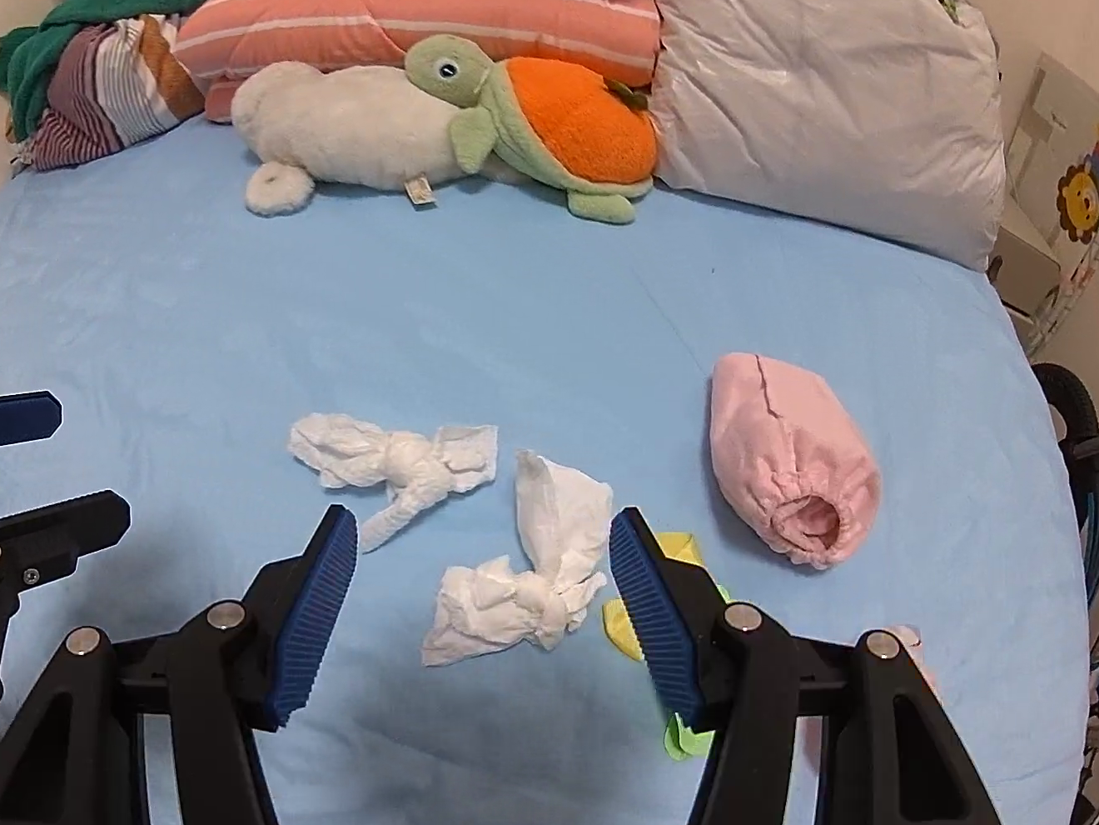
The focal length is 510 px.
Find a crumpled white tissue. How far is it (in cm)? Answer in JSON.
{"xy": [398, 467], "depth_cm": 25.4}
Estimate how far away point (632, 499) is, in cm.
27.1
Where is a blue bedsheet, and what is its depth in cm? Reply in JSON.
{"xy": [148, 287], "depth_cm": 38.8}
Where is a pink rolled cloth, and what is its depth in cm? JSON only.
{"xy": [788, 478], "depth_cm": 21.1}
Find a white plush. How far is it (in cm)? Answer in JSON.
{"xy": [348, 137], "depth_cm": 40.3}
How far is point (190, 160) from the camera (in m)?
0.543
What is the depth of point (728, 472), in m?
0.244
